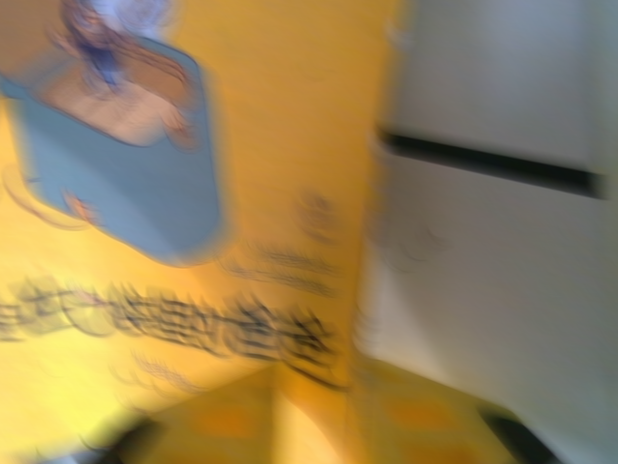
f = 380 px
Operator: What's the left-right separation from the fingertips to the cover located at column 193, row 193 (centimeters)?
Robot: 2.9 cm left
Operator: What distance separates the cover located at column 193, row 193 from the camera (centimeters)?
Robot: 8.8 cm
